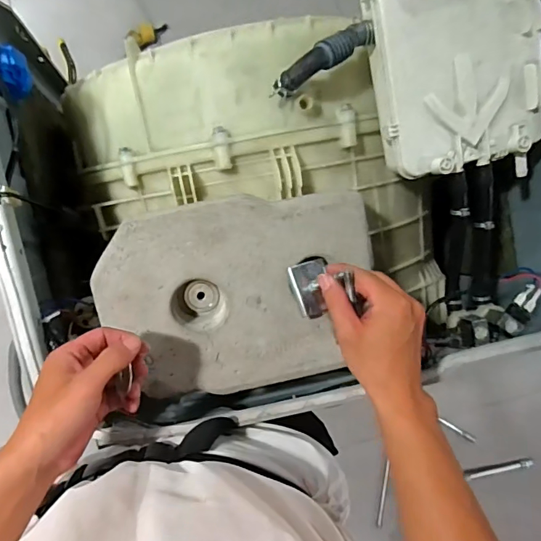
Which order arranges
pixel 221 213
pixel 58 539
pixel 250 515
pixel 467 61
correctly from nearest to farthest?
pixel 58 539 → pixel 250 515 → pixel 221 213 → pixel 467 61

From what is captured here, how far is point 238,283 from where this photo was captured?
43.9cm

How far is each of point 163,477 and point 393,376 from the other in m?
0.194

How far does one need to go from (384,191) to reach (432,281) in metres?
0.157

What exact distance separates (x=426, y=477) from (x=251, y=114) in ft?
1.211

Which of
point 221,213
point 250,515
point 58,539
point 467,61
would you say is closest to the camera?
point 58,539

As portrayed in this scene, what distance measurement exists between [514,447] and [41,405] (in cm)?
141.6

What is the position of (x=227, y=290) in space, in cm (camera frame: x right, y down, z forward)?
(-4.4, 2.1, 43.8)

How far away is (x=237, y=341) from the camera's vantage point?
1.469 ft

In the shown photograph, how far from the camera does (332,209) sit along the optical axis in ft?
1.442

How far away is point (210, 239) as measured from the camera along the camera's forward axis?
16.65 inches

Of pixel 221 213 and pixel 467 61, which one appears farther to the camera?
pixel 467 61

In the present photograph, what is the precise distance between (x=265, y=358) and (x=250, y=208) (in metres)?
0.149

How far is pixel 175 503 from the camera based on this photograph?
288 millimetres

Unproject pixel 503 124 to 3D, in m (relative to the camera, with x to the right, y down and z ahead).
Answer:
(0.228, -0.142, 0.483)

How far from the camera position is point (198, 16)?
1181mm

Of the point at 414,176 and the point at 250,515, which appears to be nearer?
the point at 250,515

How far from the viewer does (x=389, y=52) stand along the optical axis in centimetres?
44.2

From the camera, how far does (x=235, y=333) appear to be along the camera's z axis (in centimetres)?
44.6

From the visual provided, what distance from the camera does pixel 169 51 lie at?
1.555ft

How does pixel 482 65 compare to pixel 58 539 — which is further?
pixel 482 65

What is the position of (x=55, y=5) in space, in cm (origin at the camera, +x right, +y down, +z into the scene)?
(-52.8, -64.0, 112.1)

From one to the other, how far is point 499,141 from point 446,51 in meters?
0.104
